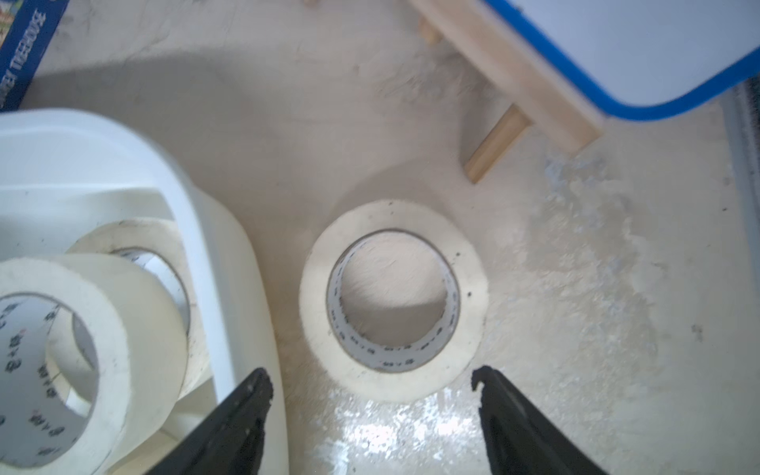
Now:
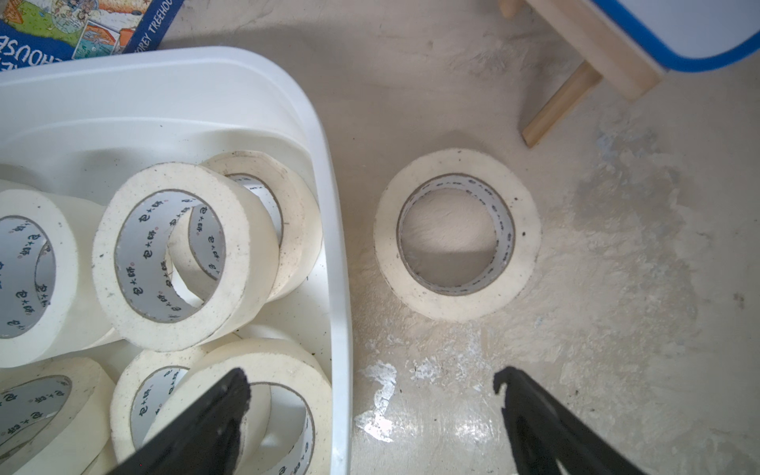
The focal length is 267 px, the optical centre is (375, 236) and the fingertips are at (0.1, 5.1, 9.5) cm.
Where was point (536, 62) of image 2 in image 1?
[474, 84]
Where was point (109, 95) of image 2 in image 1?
out of view
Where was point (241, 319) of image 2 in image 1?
[135, 442]
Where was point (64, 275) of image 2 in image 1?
out of view
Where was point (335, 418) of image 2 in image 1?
out of view
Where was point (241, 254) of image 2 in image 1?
[119, 372]
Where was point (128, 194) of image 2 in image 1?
out of view
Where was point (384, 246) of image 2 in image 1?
[313, 322]
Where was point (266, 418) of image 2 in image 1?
out of view
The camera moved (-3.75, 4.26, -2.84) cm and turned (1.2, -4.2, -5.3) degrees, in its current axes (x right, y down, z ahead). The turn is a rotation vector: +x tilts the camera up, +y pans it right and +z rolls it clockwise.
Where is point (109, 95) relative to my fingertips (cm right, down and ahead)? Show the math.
In image 1: out of view, so can't triangulate
Depth ≈ 19.2 cm
Right of the camera ≈ -19.3 cm
Down from the camera ≈ -9.4 cm
From the fingertips = (right, down, depth) − fingertips = (-19.3, -9.4, 19.2) − (0.1, 5.1, 9.5) = (-19.4, -14.5, 9.7) cm
Between the fingers? no
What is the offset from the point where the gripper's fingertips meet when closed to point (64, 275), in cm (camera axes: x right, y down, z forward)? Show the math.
In image 1: out of view, so can't triangulate
Depth ≈ 18.2 cm
Right of the camera ≈ -21.3 cm
Down from the camera ≈ 2.5 cm
From the fingertips = (right, down, depth) − fingertips = (-21.3, 2.5, 18.2) − (0.1, 5.1, 9.5) = (-21.4, -2.6, 8.7) cm
Between the fingers? no
